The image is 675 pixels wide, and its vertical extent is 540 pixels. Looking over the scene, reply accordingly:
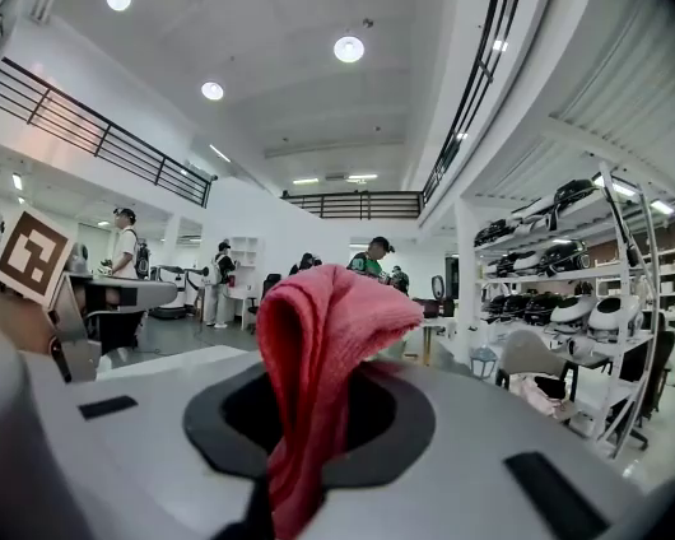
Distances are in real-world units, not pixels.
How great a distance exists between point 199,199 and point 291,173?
165.32 inches

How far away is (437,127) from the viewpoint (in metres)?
3.806

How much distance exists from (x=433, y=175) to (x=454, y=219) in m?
1.187

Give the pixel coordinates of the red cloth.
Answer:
[317,341]

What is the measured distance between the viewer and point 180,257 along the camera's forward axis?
5.614 metres

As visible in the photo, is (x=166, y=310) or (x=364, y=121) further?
(x=364, y=121)

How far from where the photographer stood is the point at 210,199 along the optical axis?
427.7cm

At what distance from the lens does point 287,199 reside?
561.6 cm

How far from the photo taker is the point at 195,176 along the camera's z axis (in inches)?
157.30

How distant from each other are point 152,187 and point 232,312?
328.4cm

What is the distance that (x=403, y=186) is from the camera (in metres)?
7.660

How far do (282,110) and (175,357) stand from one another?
20.797 ft

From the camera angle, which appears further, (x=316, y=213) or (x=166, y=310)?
(x=316, y=213)

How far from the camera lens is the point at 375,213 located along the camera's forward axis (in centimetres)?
518.1

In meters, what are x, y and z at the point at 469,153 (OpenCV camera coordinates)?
(1.650, -1.370, 1.890)

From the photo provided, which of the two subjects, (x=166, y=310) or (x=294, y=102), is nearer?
(x=166, y=310)

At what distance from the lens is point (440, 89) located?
276.0cm

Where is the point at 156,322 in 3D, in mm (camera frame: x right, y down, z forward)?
(-3318, 1073, 2639)
